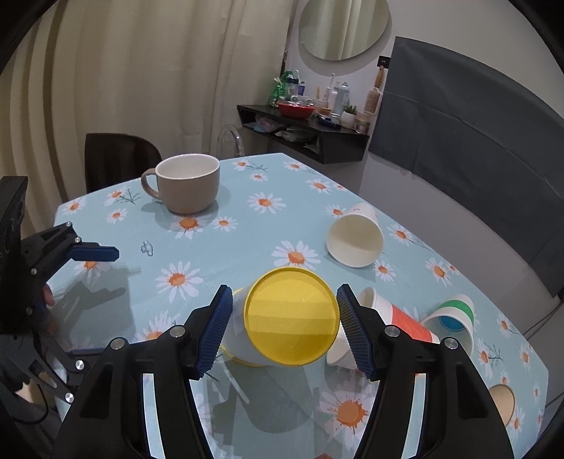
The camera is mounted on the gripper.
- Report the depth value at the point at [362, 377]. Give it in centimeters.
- 16.4 centimeters.
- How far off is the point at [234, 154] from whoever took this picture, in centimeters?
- 121.7 centimeters.
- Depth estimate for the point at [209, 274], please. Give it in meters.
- 0.233 meters.
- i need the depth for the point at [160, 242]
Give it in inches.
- 10.0 inches.
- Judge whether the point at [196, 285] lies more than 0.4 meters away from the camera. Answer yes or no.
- No.
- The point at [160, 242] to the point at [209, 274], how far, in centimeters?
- 8.7 centimeters.
